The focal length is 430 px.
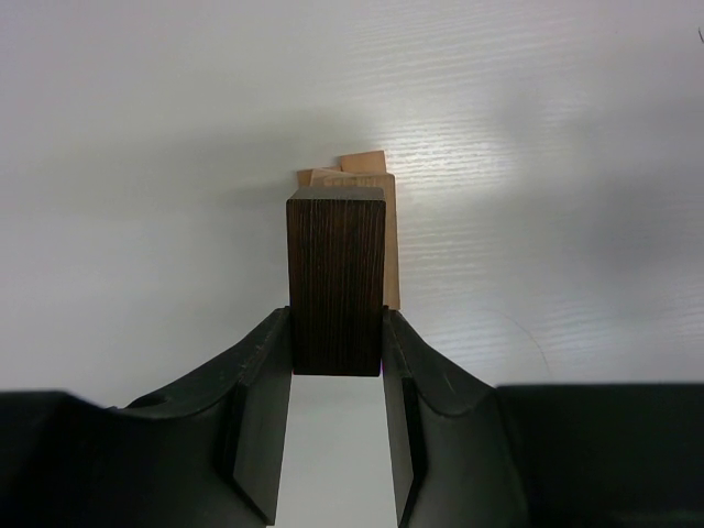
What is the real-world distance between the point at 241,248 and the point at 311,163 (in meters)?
0.066

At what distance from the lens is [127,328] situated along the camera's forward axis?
270mm

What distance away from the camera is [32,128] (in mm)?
243

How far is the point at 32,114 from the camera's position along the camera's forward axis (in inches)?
9.50

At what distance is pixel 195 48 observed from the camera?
0.234 metres

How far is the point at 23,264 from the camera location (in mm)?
261

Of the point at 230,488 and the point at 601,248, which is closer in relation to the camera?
the point at 230,488

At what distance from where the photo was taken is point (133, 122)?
0.796 ft

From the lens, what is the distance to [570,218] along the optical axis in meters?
0.255

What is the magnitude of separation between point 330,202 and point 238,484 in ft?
0.259

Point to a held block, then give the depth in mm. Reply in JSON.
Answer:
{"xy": [337, 281], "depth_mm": 136}

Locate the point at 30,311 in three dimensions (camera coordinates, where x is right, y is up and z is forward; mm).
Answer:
(-205, -30, 268)

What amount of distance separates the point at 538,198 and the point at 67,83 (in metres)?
0.275

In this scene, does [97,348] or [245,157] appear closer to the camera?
[245,157]

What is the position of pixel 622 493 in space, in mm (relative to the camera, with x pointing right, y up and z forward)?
(18, -16, 29)

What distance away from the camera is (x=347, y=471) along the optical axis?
0.293 metres

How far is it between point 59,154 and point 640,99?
1.090 ft

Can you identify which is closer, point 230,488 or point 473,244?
point 230,488
